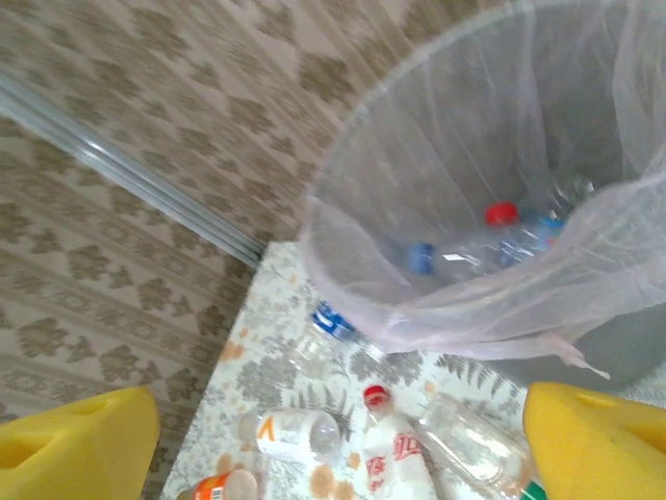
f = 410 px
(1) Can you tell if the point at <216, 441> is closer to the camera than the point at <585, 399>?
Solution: Nope
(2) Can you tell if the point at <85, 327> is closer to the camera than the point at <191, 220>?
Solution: Yep
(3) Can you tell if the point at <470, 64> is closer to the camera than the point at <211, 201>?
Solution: Yep
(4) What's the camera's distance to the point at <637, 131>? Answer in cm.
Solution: Looks like 26.8 cm.
